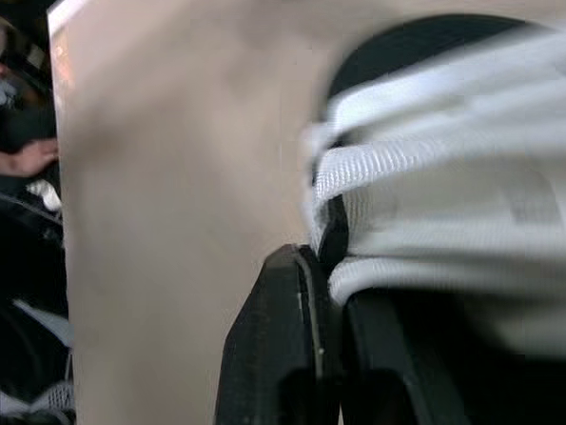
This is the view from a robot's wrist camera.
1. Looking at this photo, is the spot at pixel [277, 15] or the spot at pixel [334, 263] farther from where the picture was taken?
the spot at pixel [277, 15]
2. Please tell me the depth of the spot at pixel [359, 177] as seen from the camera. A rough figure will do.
Roughly 7 centimeters from the viewpoint.
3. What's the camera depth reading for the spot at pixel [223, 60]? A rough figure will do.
It's about 23 centimeters away.
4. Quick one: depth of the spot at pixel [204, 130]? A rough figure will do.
It's roughly 20 centimeters from the lens.
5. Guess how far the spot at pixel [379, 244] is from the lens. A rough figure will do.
Its depth is about 7 centimeters.
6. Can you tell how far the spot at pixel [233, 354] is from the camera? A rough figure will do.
The spot at pixel [233, 354] sits about 6 centimeters away.
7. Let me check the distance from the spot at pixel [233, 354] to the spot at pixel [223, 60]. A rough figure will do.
Around 21 centimeters, point to point.
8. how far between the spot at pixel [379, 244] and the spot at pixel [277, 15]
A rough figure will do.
Roughly 20 centimeters in a straight line.
